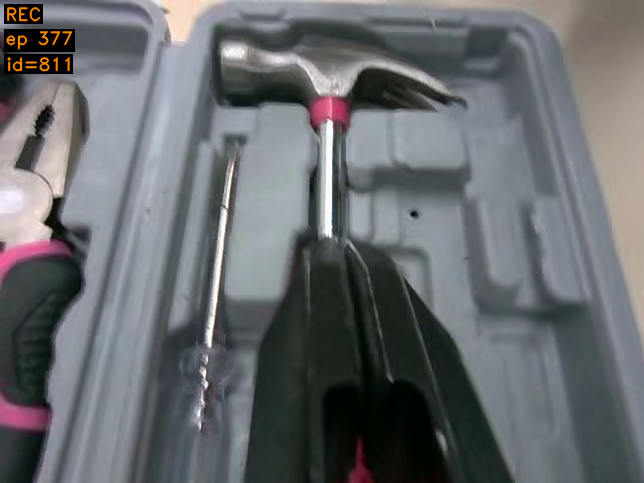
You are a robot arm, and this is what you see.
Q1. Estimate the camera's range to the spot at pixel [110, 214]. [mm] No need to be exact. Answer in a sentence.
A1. The spot at pixel [110, 214] lies at roughly 96mm from the camera.

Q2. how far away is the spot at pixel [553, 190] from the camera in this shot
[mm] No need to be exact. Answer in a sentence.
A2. The spot at pixel [553, 190] has a depth from the camera of 108mm.

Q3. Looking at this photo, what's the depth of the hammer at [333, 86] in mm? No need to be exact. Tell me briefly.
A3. The hammer at [333, 86] is at a depth of 113mm.

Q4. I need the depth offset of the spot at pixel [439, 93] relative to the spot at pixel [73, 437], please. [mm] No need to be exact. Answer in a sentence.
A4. Relative to the camera, the spot at pixel [439, 93] is deeper than the spot at pixel [73, 437] by 42mm.

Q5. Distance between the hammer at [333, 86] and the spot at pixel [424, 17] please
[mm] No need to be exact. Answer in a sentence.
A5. The direct distance between the hammer at [333, 86] and the spot at pixel [424, 17] works out to 38mm.

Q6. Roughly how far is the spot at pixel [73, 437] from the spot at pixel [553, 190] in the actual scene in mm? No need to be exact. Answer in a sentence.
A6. The real-world distance between the spot at pixel [73, 437] and the spot at pixel [553, 190] is approximately 129mm.

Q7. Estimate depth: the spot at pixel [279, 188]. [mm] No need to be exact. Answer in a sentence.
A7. By my estimate, the spot at pixel [279, 188] is 104mm from the camera.

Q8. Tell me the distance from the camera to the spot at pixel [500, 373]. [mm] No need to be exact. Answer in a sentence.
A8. The spot at pixel [500, 373] appears at a camera distance of 99mm.

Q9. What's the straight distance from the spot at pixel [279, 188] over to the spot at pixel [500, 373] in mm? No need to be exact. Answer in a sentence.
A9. The actual distance between the spot at pixel [279, 188] and the spot at pixel [500, 373] is close to 74mm.

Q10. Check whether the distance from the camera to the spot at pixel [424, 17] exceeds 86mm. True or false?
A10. true

